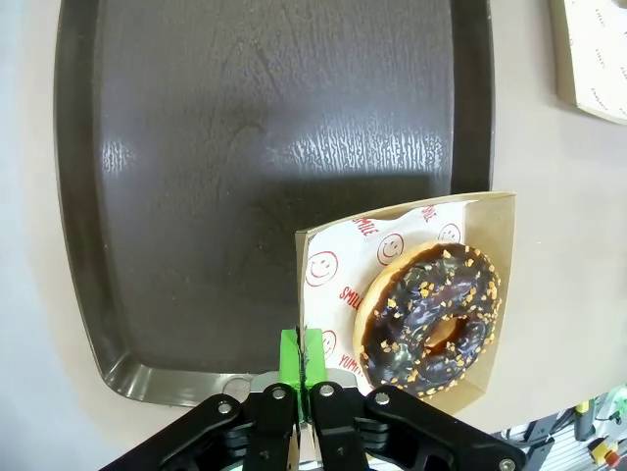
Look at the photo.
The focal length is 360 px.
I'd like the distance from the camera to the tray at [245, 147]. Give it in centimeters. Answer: 21.8 centimeters.
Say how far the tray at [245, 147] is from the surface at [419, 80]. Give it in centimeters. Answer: 12.3 centimeters.
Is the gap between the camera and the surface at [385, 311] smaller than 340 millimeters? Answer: Yes.
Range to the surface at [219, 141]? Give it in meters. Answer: 0.216 meters.
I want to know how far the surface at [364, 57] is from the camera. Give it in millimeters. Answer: 206 millimeters.
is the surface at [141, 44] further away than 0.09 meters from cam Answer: Yes.
